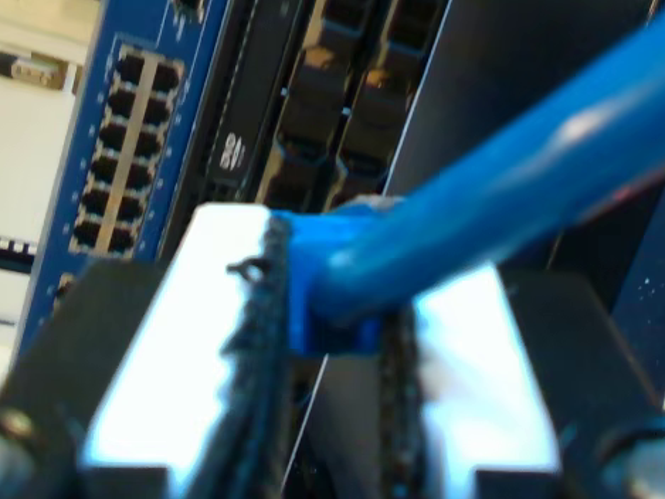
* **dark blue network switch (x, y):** column 145, row 135
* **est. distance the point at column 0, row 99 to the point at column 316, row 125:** 265.9 centimeters
